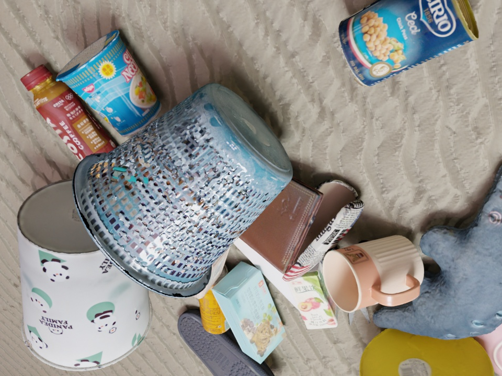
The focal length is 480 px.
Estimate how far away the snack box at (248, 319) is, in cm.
82.6
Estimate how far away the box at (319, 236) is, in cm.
65.7
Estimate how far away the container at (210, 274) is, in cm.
76.6
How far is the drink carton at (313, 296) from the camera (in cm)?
75.4
